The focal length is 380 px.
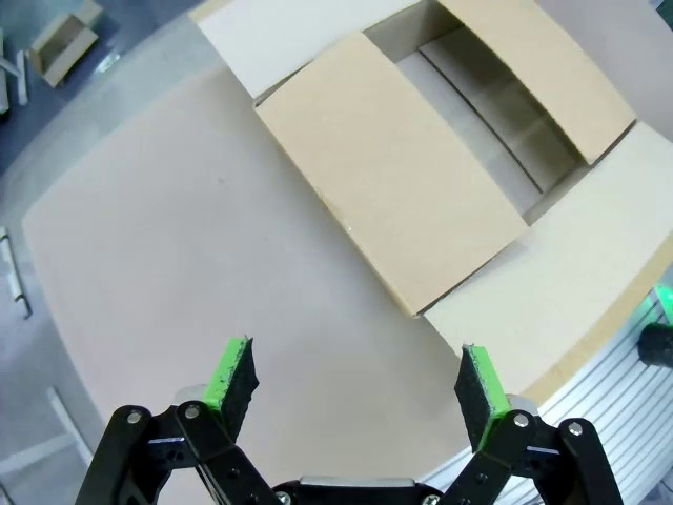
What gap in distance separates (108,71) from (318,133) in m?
1.70

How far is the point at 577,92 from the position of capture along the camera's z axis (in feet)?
1.05

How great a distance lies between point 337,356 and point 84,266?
0.35m

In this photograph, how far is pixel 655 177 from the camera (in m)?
0.28

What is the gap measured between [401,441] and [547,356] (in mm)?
217

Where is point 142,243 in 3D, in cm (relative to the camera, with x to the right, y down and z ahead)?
(-24.3, -1.8, 43.6)

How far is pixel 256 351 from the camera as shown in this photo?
41.8 centimetres

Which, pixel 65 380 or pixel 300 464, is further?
pixel 65 380

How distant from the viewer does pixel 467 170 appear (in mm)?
302

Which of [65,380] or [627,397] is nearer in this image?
[627,397]

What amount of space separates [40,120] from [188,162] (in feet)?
5.66

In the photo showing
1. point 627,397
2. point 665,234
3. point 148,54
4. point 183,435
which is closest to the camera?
point 183,435

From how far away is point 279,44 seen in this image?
12.77 inches

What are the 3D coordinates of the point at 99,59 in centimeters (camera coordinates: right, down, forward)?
(-115.2, -96.3, 141.8)

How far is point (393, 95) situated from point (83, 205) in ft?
1.41

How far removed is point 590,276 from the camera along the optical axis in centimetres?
27.0

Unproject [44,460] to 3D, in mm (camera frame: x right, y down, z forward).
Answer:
(-1379, 954, 1226)

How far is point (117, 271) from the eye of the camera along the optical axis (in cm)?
43.4

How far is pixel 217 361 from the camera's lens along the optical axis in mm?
419

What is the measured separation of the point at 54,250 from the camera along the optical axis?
0.44 metres

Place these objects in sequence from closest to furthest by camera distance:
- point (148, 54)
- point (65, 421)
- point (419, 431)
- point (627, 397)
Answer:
point (419, 431) → point (627, 397) → point (65, 421) → point (148, 54)

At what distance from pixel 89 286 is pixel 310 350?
30.8 cm
